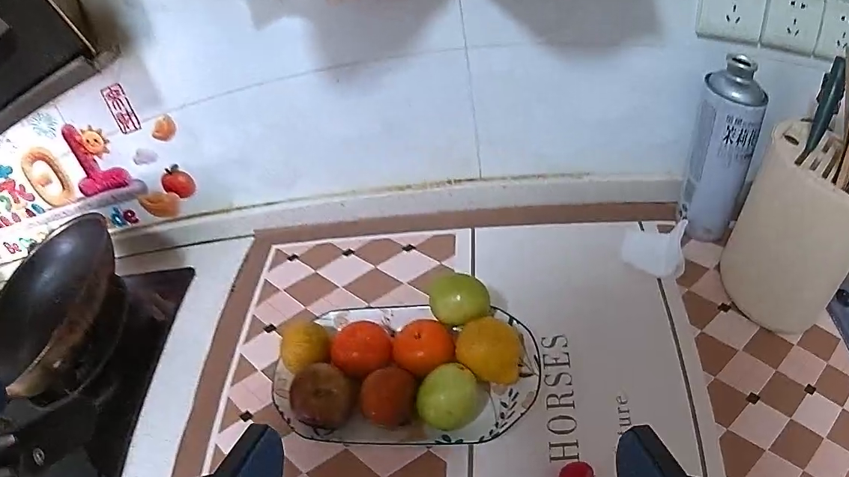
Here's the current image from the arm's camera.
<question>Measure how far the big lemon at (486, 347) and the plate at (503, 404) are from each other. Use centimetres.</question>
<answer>approximately 6.2 cm</answer>
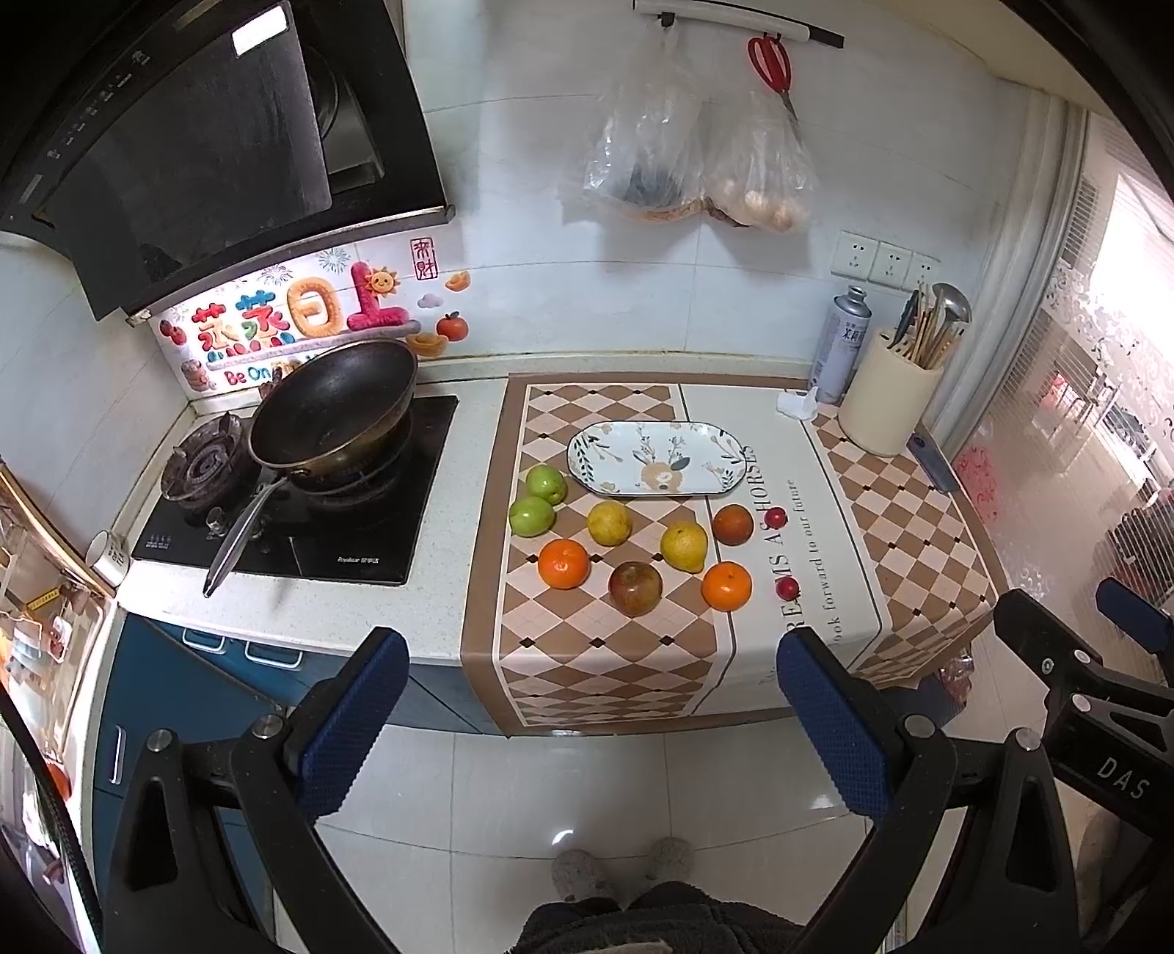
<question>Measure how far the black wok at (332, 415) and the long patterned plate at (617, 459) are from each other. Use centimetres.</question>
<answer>approximately 50.4 cm</answer>
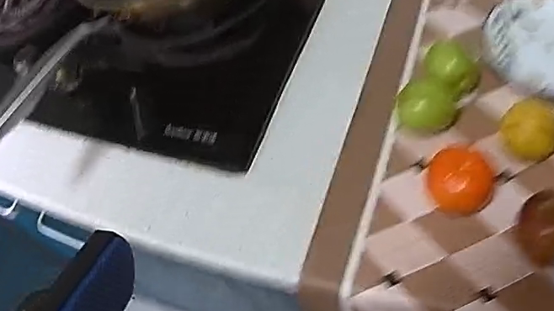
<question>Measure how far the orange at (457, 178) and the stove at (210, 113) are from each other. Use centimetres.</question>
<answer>approximately 29.0 cm</answer>
